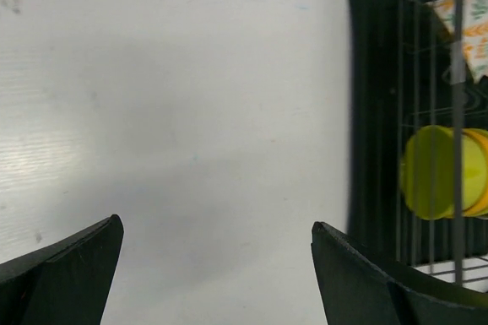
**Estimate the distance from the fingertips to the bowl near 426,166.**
34.6 centimetres

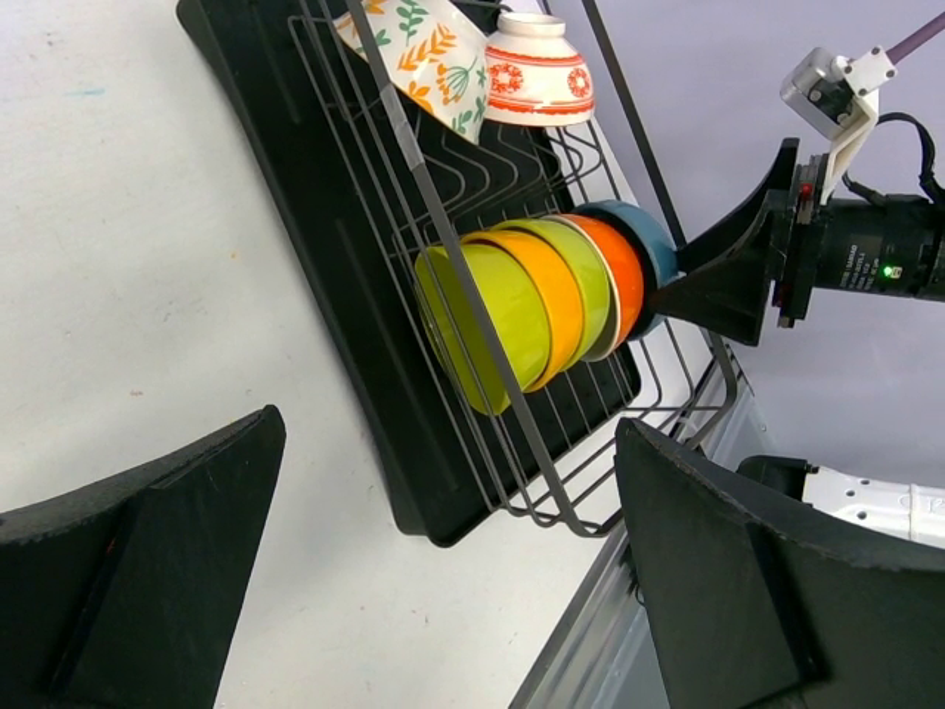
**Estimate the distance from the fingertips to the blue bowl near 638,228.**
32.3 centimetres

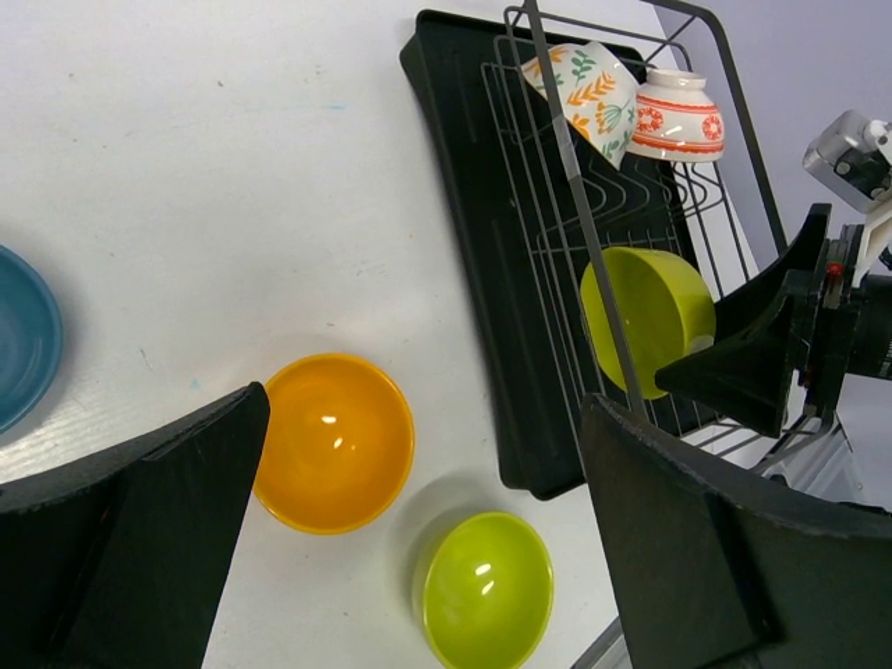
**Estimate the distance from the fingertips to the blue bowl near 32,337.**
26.9 centimetres

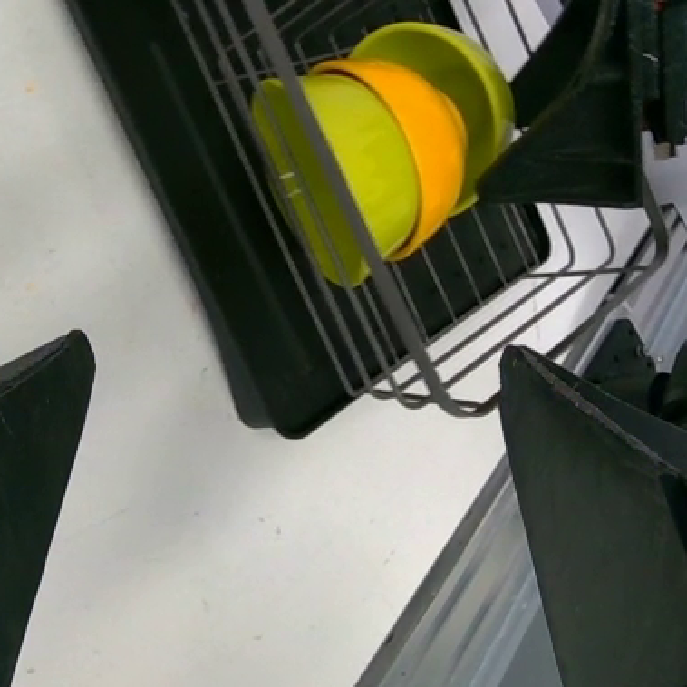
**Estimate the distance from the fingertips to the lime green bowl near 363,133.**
19.2 centimetres

